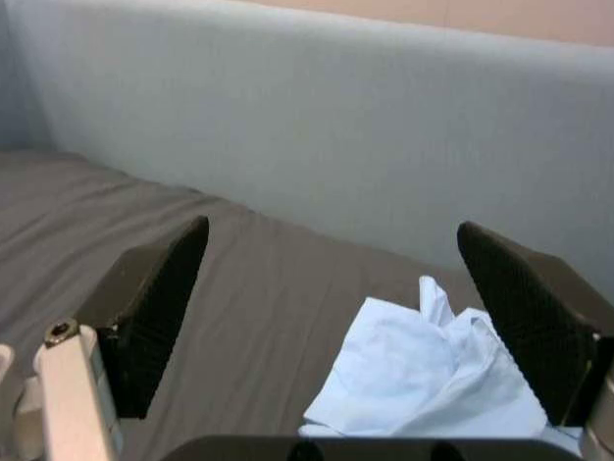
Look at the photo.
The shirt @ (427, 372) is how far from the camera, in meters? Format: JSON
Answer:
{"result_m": 0.374}
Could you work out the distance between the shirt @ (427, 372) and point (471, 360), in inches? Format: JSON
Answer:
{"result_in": 2.0}
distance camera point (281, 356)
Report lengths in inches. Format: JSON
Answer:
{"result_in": 16.6}
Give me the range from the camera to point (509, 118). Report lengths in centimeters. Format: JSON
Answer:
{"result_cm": 61.6}
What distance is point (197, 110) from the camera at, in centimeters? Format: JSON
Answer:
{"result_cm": 78.6}
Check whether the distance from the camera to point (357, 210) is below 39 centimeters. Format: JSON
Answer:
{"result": false}
